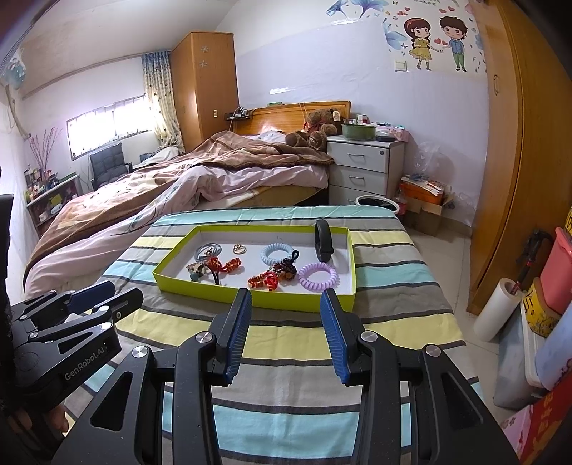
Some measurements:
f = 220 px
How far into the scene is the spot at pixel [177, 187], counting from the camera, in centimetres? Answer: The depth is 74.8 cm.
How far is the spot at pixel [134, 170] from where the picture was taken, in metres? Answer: About 1.997 m from the camera.
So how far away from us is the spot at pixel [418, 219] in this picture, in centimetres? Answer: Around 126.8 cm.
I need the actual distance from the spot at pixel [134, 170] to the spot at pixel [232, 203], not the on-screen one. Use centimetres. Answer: The distance is about 192.8 cm.
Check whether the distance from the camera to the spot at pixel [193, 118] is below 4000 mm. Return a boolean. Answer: true
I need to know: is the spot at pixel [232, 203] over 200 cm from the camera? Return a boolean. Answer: false
